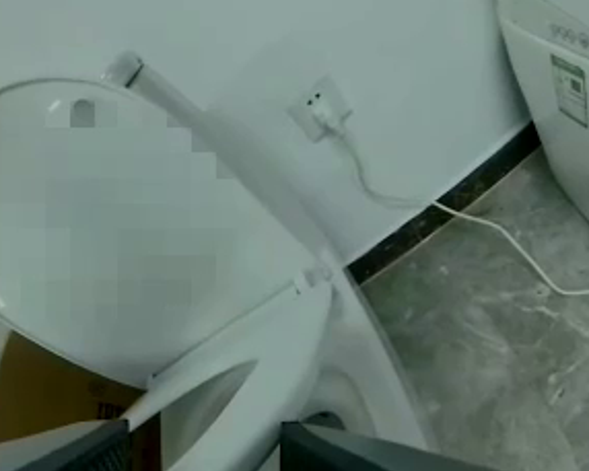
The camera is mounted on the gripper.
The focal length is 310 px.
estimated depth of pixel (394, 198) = 71.9 cm
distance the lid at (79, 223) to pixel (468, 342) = 74.2 cm
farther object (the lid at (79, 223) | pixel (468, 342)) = pixel (468, 342)
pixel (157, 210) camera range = 28.5 cm
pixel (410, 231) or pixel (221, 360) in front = pixel (221, 360)
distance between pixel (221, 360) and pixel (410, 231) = 59.8 cm
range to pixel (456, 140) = 67.7 cm
